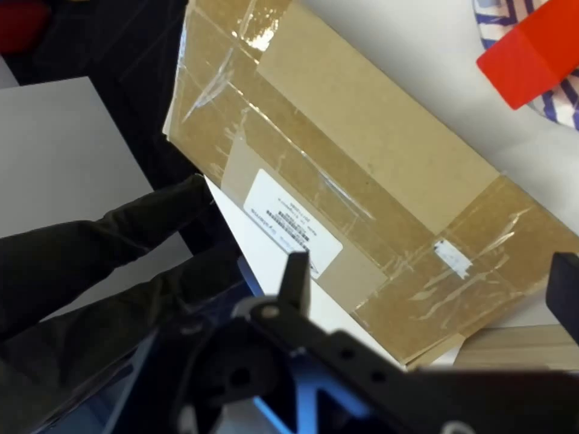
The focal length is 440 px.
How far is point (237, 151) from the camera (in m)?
0.298
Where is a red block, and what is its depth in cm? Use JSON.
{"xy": [540, 52], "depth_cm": 17.6}
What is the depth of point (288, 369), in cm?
9.9
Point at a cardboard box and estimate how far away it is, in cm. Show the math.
Location: (363, 185)
Edge pixels: (182, 40), (503, 311)
Size in the image = sqrt((503 - 182)^2 + (311 - 40)^2) = 420 px
Physical size: about 24.6 cm
Depth = focal length * physical size / size in the image = 440 * 24.6 / 420 = 25.8 cm
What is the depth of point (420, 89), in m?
0.276
